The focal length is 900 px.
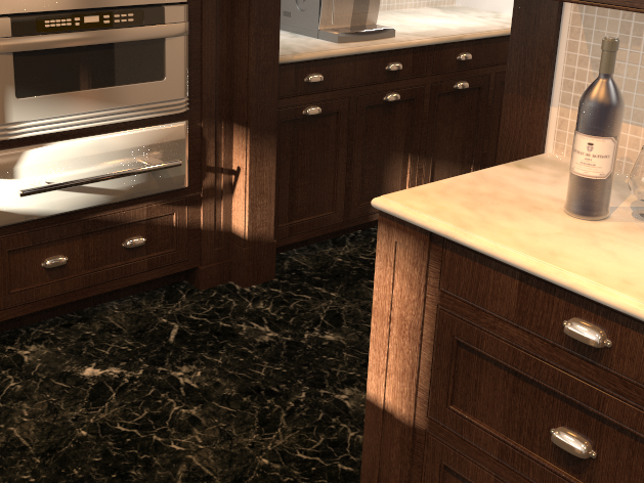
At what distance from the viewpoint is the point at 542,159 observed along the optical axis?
2.31m

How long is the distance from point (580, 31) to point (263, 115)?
146 cm

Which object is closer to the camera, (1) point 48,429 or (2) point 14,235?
(1) point 48,429

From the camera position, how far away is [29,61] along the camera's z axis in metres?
2.80

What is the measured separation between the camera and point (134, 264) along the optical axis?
132 inches

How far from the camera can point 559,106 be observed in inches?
91.2

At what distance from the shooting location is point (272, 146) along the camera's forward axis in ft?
11.4

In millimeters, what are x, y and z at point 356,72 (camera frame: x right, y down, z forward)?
(146, -710, 3755)

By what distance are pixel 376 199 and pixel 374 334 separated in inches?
13.0

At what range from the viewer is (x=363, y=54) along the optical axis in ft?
12.3

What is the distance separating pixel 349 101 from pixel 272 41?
58 cm

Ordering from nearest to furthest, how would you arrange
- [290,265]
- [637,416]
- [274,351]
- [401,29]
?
[637,416]
[274,351]
[290,265]
[401,29]

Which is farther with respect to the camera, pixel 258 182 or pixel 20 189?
pixel 258 182

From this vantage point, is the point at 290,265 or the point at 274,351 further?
the point at 290,265

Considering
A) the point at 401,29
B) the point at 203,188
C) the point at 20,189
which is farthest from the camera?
the point at 401,29

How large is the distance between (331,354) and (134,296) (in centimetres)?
85

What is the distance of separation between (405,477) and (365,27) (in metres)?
2.31

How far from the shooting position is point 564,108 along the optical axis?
2307 mm

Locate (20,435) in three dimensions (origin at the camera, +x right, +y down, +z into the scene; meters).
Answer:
(-0.88, 0.56, 2.65)

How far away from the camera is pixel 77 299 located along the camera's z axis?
3.24 metres

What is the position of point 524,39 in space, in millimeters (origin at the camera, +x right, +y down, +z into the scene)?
(527, -527, 2343)

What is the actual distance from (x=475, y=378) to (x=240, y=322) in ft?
5.11

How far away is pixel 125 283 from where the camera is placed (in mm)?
3360
